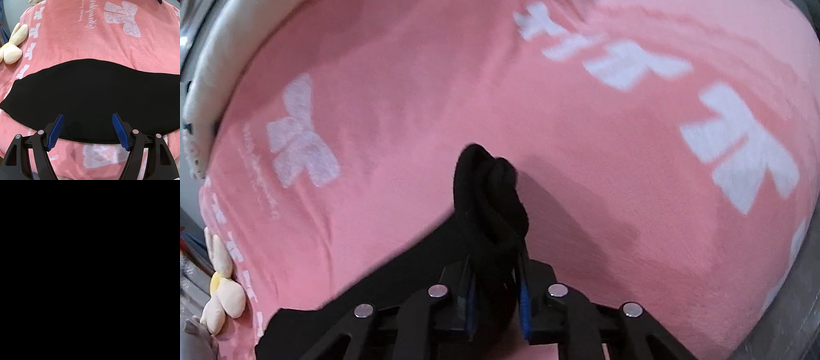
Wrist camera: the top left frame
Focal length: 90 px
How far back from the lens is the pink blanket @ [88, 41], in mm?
360
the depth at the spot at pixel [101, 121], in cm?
15.3
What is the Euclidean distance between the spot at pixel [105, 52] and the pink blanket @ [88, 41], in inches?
4.0
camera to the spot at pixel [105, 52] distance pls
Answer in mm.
345
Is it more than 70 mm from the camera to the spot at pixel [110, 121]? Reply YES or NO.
YES.
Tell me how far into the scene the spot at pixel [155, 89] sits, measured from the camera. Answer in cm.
18.1
